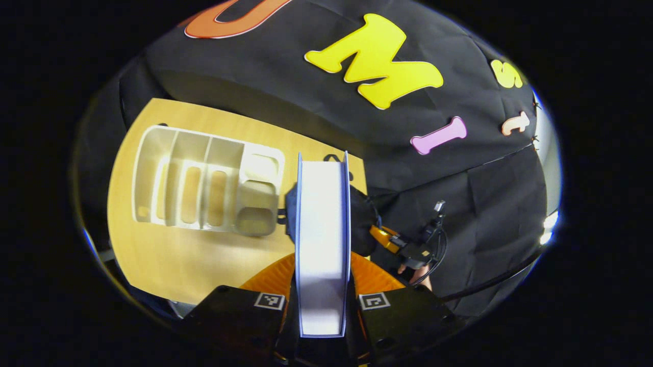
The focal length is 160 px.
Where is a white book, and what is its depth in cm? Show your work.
Location: (323, 246)
Edge pixels: (295, 244), (350, 245)
Size in the image = sqrt((350 - 295)**2 + (245 - 244)**2) = 55 px
Actual size ~ 3.9 cm
Distance = focal length * actual size / size in the image = 160 * 3.9 / 55 = 11.3 cm
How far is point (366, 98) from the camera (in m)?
0.434
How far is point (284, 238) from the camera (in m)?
0.533
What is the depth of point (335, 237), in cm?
11.2
